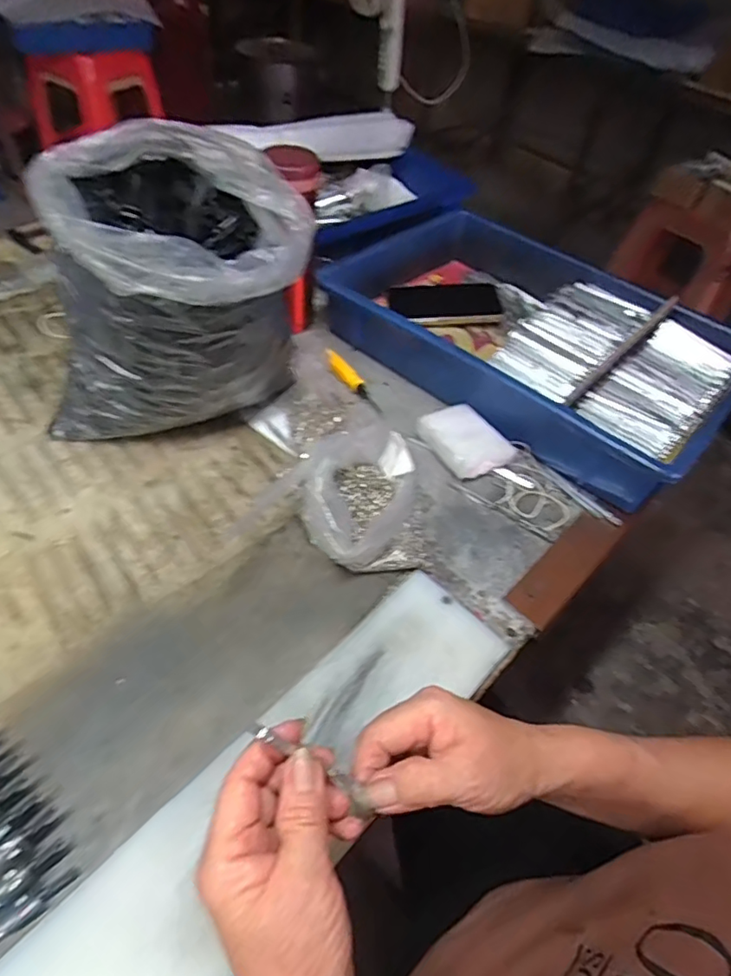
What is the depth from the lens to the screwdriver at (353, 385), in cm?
61.8
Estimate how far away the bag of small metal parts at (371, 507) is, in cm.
49.7
